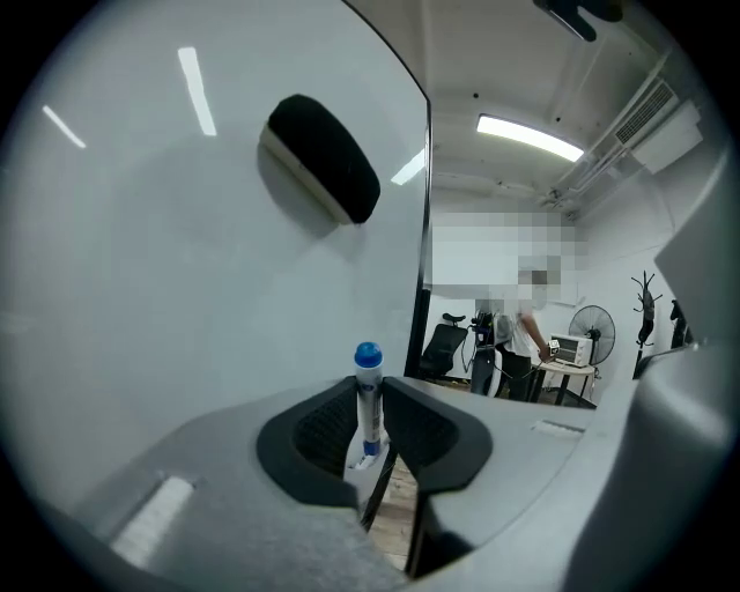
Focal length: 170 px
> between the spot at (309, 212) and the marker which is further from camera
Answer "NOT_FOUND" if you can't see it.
The spot at (309, 212).
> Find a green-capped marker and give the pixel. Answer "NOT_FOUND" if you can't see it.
NOT_FOUND
